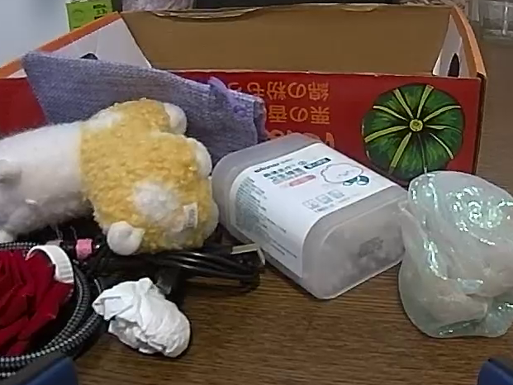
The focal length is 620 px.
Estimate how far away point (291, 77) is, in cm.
33.8
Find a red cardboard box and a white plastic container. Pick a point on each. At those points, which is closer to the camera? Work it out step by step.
Red cardboard box: at (386, 85), depth ≈ 33.3 cm
White plastic container: at (321, 216), depth ≈ 26.1 cm
Comparison: 26.1 < 33.3
Closer: white plastic container
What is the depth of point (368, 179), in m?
0.286
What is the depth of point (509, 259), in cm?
22.3
